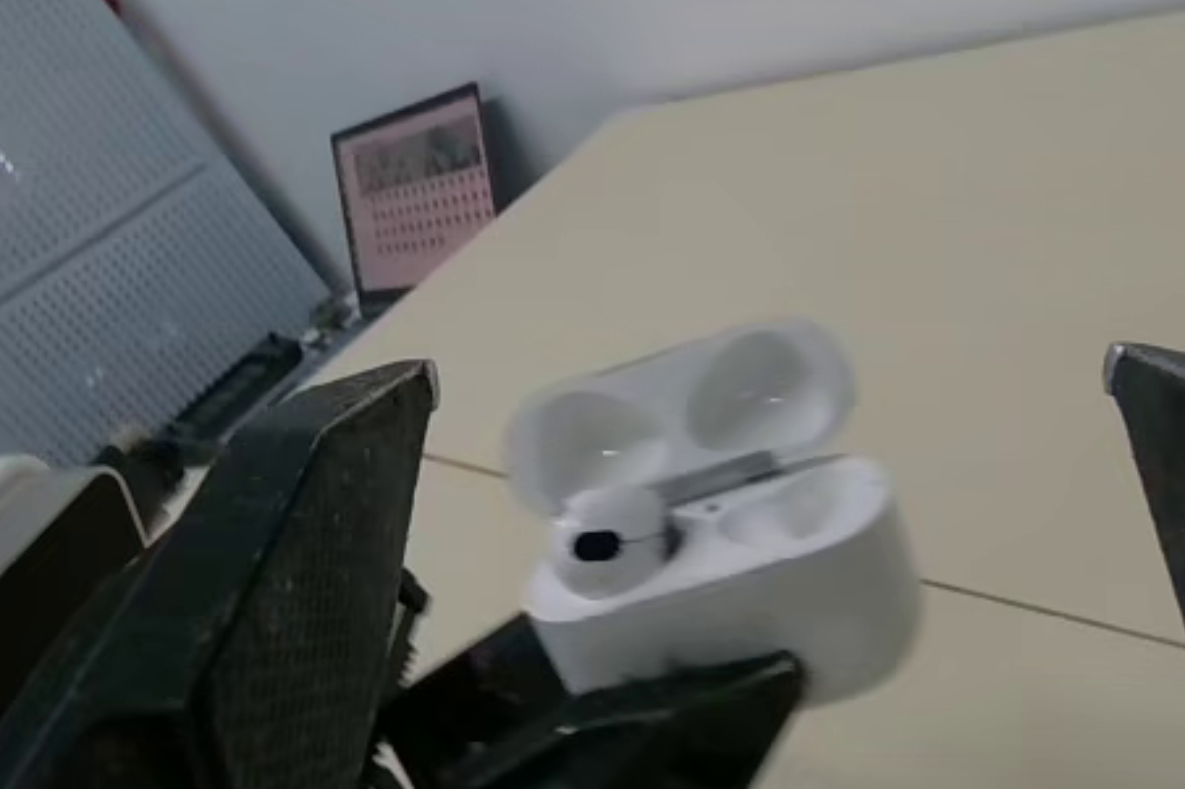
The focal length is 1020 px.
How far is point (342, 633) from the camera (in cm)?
7.5
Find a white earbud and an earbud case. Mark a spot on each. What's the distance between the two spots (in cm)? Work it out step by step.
White earbud: pixel (614, 536), depth ≈ 13.6 cm
Earbud case: pixel (787, 562), depth ≈ 12.7 cm
Offset in the image plane ≈ 2.2 cm
Depth offset = 13.6 - 12.7 = 0.9 cm
Total distance = sqrt(offset in the image plane^2 + depth offset^2) = sqrt(2.2^2 + 0.9^2) = 2.4 cm
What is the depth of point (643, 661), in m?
0.134
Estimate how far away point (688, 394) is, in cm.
14.7
